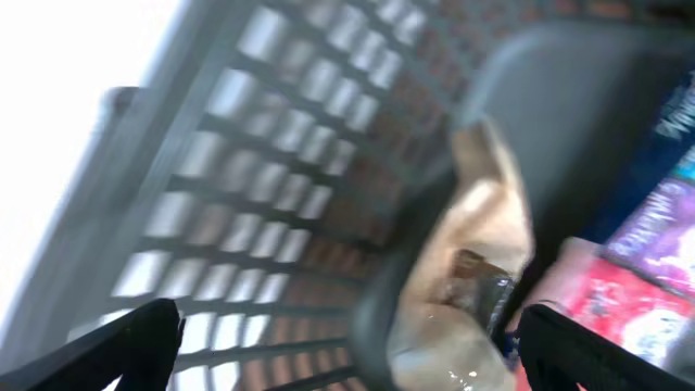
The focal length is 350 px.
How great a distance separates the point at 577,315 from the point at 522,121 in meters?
0.155

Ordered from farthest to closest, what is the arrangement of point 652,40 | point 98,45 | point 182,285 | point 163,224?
1. point 652,40
2. point 182,285
3. point 163,224
4. point 98,45

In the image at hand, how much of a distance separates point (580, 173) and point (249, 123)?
0.744 ft

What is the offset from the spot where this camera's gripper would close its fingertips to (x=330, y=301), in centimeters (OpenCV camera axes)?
(-1.5, 5.1, 18.8)

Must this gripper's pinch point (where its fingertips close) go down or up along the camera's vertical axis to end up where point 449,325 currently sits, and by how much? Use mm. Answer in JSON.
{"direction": "down", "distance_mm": 45}

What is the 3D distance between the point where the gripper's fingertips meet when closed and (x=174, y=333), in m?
0.047

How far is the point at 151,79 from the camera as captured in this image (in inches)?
6.56

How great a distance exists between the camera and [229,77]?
18.3 cm

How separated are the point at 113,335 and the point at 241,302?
175 millimetres

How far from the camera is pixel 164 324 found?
0.295 feet

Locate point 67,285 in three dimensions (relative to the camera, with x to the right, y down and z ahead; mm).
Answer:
(-142, 45, 176)

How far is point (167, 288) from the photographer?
207 millimetres

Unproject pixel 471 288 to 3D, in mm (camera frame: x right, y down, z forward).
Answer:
(75, 57, 216)

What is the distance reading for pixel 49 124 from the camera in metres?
0.159

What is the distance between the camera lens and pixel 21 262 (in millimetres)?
167

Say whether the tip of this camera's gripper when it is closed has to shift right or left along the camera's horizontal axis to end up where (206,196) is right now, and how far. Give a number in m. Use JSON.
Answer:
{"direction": "left", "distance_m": 0.080}

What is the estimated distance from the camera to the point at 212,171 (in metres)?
0.196

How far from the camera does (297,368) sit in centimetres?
27.5

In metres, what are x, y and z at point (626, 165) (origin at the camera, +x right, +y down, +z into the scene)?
(0.176, -0.020, 0.223)

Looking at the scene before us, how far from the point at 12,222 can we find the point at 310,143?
6.08 inches

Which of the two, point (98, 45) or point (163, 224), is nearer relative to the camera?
point (98, 45)

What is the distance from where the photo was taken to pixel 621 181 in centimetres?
21.4

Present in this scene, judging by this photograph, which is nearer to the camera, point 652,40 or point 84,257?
point 84,257

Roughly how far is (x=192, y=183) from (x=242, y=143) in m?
0.035

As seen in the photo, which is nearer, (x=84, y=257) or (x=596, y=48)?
(x=84, y=257)

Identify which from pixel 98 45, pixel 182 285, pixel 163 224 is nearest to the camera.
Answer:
pixel 98 45

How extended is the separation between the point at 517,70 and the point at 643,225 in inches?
6.39
